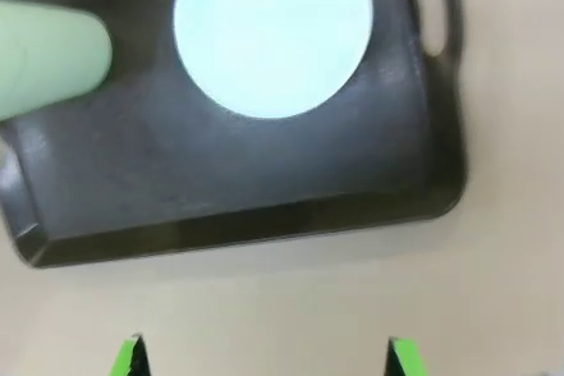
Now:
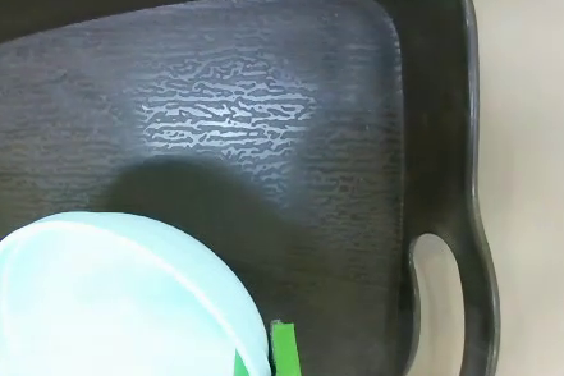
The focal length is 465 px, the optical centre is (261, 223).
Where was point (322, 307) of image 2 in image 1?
out of view
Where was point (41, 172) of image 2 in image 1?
out of view
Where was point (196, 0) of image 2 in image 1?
out of view
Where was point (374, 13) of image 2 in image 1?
out of view
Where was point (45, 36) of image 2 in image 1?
out of view
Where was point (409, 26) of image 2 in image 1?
out of view
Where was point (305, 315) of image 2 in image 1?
hidden
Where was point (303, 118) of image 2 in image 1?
out of view
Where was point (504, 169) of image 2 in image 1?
out of view
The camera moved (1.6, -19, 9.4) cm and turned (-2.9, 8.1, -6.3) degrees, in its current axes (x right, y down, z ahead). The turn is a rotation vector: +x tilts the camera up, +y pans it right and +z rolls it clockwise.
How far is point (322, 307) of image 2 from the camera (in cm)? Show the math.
Same point in image 1: out of view, so can't triangulate
Depth ~ 18.1 cm
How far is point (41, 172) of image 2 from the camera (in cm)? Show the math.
Same point in image 1: out of view, so can't triangulate
Depth ~ 17.9 cm
